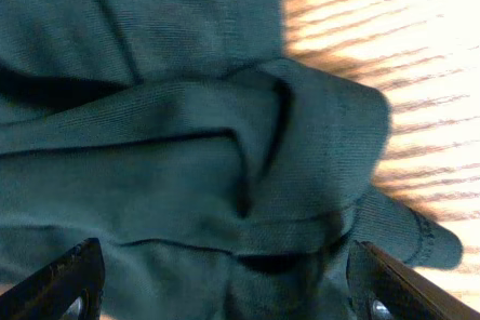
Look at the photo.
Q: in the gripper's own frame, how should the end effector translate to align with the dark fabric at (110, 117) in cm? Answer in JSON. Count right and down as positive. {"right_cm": -4.1, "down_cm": -2.5}
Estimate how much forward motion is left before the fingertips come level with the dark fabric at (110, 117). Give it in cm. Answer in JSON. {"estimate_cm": 3.7}
